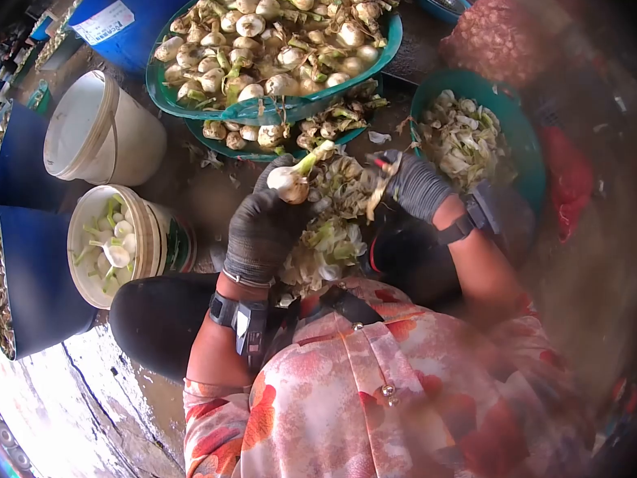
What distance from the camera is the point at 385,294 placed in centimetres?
37.0

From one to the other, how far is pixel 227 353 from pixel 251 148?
47.4 cm

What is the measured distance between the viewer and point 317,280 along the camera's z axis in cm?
69.0

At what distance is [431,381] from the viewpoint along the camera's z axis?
17.2 cm

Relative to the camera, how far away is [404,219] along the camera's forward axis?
59.5 cm

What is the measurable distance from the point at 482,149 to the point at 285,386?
2.491ft

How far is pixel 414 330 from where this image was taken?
0.756 ft

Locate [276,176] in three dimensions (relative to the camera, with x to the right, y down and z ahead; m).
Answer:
(-0.050, -0.075, 0.291)

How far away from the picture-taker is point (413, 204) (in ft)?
1.03

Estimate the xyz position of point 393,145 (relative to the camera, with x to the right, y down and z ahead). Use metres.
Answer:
(0.241, -0.295, 0.731)

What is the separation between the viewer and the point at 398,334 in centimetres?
23.0

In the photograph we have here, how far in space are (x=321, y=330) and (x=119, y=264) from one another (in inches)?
18.25

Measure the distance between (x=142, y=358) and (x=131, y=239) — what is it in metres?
0.32

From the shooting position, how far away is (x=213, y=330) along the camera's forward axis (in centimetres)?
27.9

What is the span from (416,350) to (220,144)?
1.958 ft

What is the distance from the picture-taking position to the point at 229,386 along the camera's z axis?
0.862 ft

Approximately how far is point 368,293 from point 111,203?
0.67 m

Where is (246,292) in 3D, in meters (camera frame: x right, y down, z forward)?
(-0.087, 0.065, 0.290)
